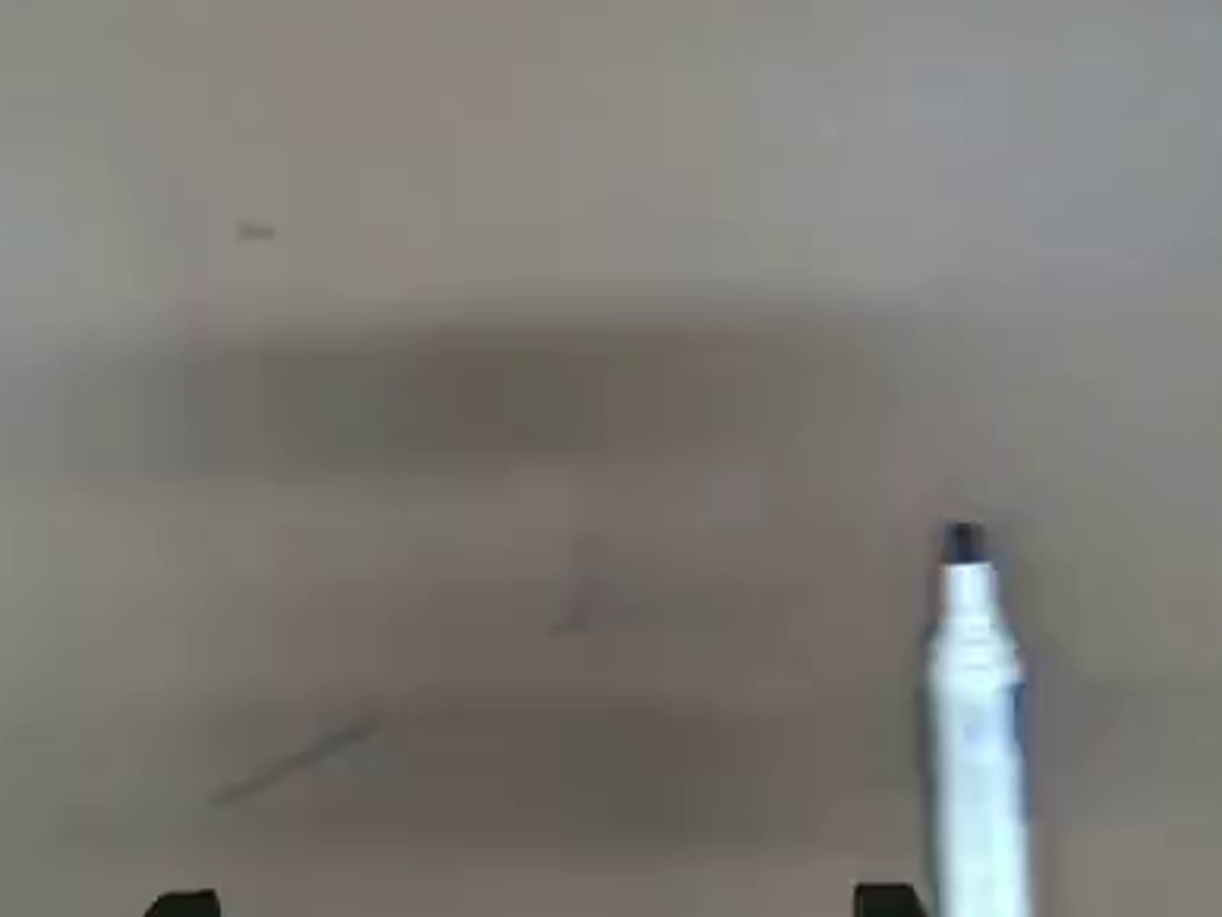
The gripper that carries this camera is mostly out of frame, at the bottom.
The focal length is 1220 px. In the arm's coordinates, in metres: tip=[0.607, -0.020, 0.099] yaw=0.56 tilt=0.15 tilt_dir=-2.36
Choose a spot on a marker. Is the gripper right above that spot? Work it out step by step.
Marker: at (977, 729)
Spot straight below the gripper: (641, 677)
Offset right in the picture ≈ 0.066 m
Offset up in the picture ≈ -0.006 m
Picture right, in the arm's axes = (cos(yaw), sin(yaw)) = (cos(0.56), sin(0.56)) = (0.847, 0.531)
Picture up, in the arm's axes = (-sin(yaw), cos(yaw)) = (-0.531, 0.847)
Move = offset right × picture right + offset up × picture up = 0.066 × (0.847, 0.531) + (-0.006) × (-0.531, 0.847) = (0.059, 0.030) m
Target = tip + move = (0.607, -0.020) + (0.059, 0.030) = (0.666, 0.010) m
Distance to move = √(0.059² + 0.030²) = 0.066 m
Lined up (within 0.02 m)? 0.066 ≥ 0.02, so no
